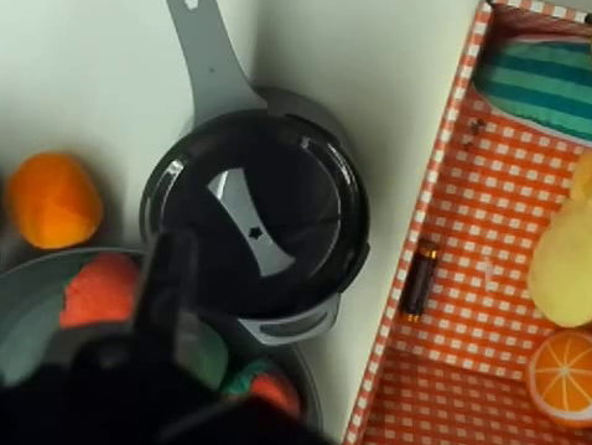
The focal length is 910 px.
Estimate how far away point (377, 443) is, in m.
0.504
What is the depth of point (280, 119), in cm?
44.7
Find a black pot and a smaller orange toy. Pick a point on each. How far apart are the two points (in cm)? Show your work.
Black pot: at (254, 182), depth ~ 45.0 cm
Smaller orange toy: at (574, 368), depth ~ 52.0 cm
Difference across the image ~ 21.2 cm
Depth difference = 52.0 - 45.0 = 7.0 cm
Total distance = sqrt(difference across the image**2 + depth difference**2) = sqrt(21.2**2 + 7.0**2) = 22.3 cm
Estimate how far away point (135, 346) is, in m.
0.117
